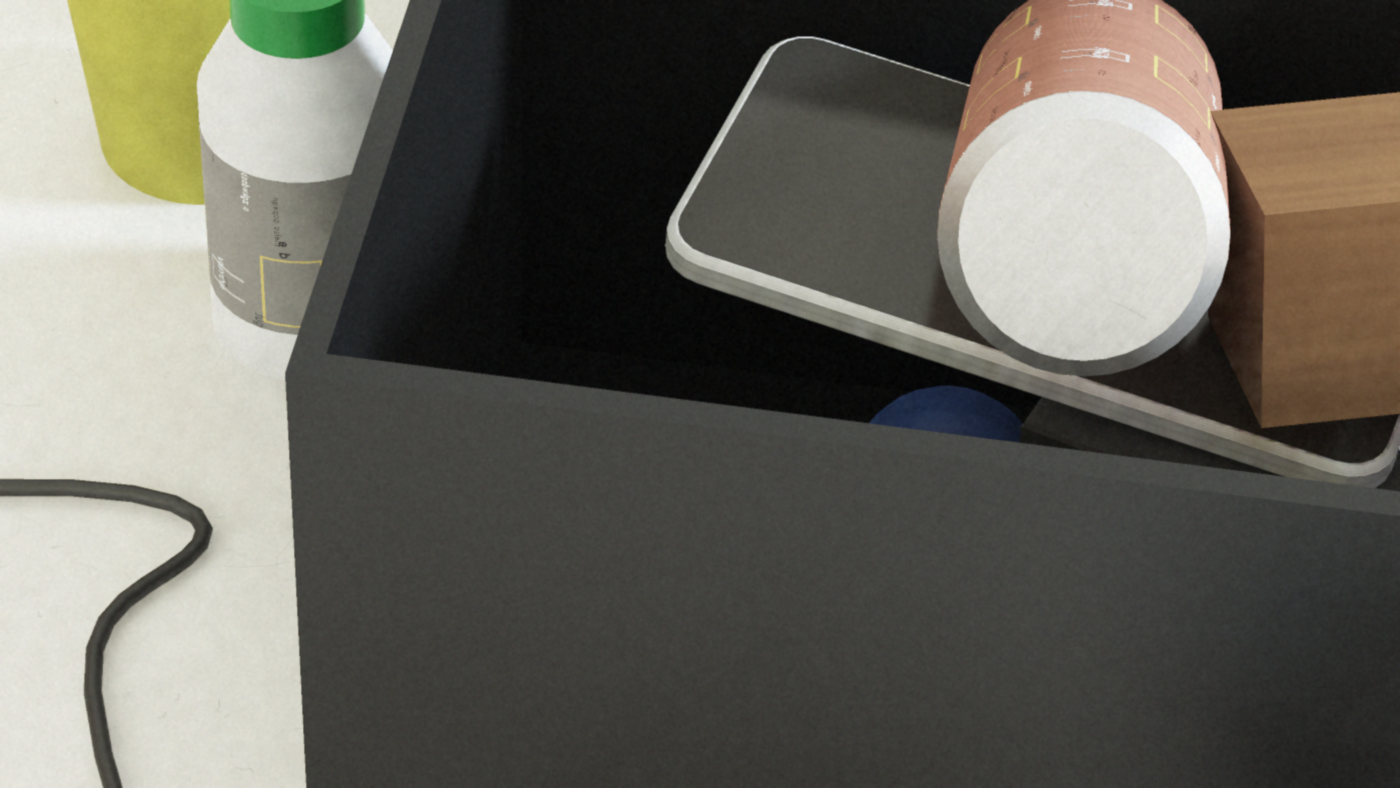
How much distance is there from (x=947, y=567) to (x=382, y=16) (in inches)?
15.10

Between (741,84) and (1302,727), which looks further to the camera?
(741,84)

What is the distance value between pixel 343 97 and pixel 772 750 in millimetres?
220

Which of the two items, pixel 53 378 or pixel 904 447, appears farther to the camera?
pixel 53 378

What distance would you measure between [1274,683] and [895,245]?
139mm

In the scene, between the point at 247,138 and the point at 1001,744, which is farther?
the point at 247,138

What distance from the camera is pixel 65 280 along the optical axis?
3.320 feet

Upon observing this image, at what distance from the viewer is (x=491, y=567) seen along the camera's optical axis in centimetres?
76.8

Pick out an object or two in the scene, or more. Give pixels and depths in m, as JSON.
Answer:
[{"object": "can", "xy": [1087, 186], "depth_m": 0.767}]

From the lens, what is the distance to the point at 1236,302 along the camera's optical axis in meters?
0.814

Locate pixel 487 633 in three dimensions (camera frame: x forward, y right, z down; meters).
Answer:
(0.780, -0.039, 0.044)

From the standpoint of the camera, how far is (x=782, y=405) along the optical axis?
983 mm

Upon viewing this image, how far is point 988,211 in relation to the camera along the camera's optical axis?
770mm

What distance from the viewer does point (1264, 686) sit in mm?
758

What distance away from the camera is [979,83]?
0.840 meters

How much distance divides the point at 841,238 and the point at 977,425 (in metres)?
0.085

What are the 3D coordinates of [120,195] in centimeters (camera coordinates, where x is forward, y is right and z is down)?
(103.5, -14.1, -4.8)

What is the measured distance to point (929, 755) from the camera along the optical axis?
0.784m
